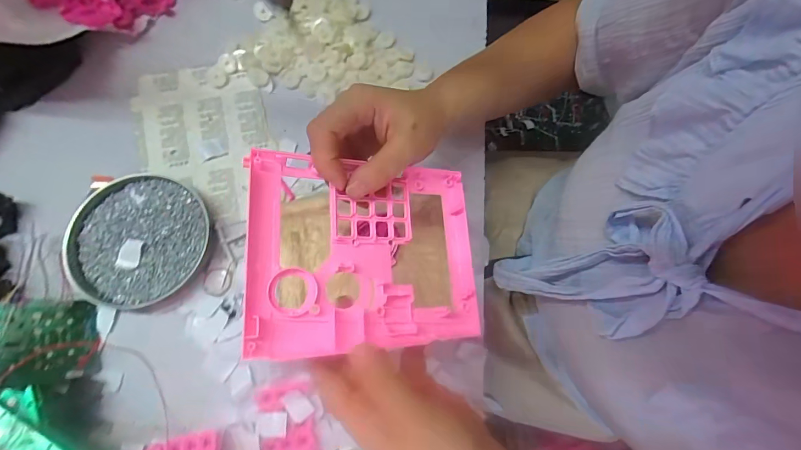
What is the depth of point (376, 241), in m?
0.24
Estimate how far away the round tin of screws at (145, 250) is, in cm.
36.9
